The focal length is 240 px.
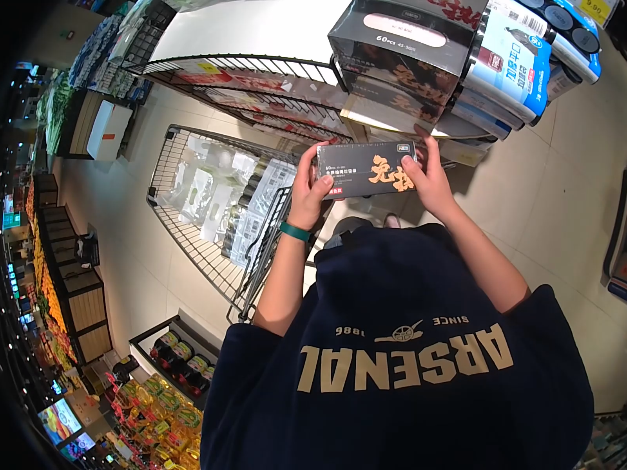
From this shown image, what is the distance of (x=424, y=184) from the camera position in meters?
0.346

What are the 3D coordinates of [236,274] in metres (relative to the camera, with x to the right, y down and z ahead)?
(-0.271, 0.135, 0.809)

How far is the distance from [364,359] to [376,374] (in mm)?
23

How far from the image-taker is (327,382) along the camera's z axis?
0.192 meters

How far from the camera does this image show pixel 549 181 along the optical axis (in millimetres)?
915

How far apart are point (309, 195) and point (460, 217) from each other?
24.5 cm

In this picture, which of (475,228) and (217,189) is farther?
(217,189)

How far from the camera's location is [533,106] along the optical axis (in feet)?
0.532

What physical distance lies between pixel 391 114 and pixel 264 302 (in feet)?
1.264

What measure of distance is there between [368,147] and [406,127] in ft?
0.272

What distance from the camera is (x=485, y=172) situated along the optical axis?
1.088 meters

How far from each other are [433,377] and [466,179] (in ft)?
4.178

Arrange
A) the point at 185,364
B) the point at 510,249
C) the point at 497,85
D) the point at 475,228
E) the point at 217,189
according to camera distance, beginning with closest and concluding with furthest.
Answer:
1. the point at 497,85
2. the point at 475,228
3. the point at 217,189
4. the point at 510,249
5. the point at 185,364

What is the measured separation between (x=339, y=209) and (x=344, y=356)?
1.196 m

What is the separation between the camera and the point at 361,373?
0.631ft

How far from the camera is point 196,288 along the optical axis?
5.264 ft

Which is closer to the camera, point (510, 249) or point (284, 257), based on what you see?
point (284, 257)

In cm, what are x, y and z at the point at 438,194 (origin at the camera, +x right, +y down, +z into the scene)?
(19.7, -6.5, 34.3)

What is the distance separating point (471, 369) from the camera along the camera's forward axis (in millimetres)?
157

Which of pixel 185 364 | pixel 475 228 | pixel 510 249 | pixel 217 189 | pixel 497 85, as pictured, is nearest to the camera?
pixel 497 85

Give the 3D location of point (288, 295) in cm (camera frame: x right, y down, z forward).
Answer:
(-4.3, 9.9, 39.0)

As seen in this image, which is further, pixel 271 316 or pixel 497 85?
pixel 271 316

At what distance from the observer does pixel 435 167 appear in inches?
13.53
